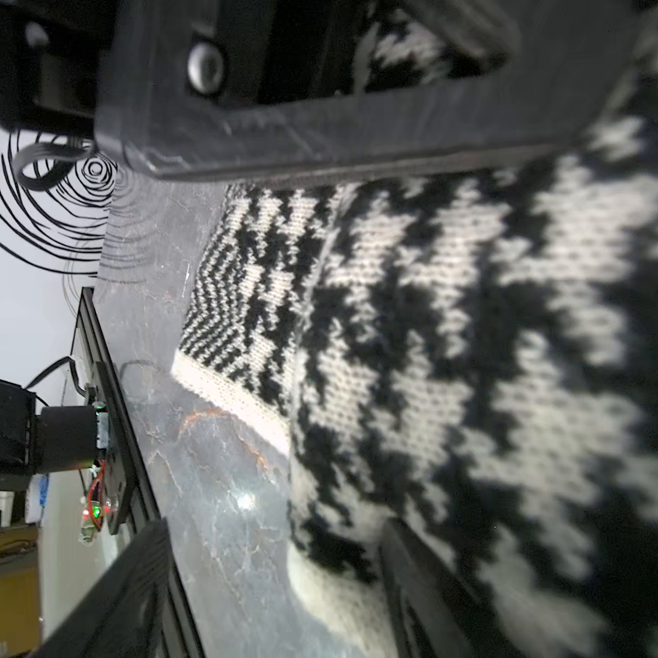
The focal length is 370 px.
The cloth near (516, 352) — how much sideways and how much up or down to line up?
Move the gripper 1.8 inches to the right and 2.0 inches up.
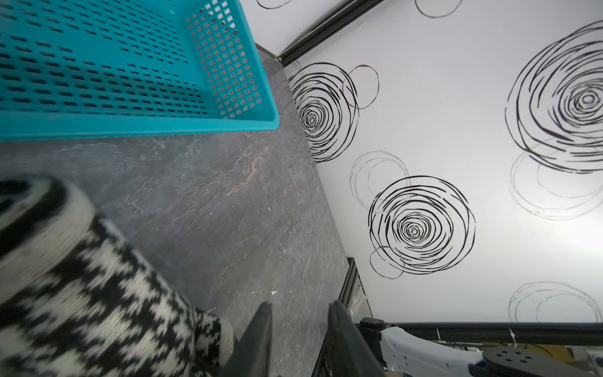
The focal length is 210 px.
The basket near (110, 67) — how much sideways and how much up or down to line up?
Move the gripper 8.5 inches to the left and 3.8 inches up.
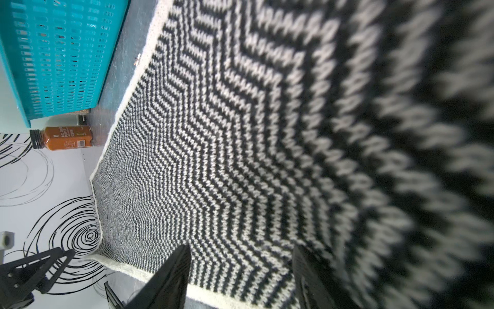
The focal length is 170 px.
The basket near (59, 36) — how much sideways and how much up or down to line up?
Move the gripper 8.2 inches to the left and 4.4 inches up.
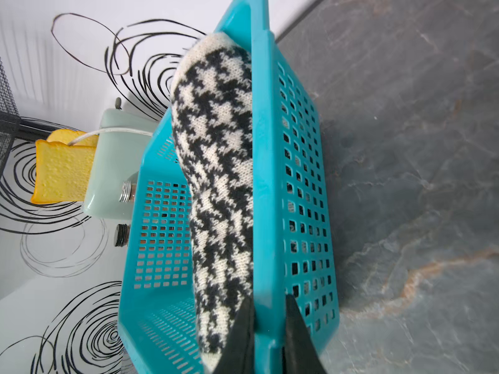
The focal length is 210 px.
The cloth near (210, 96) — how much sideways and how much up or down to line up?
Move the gripper 1.9 inches to the left and 2.9 inches up.
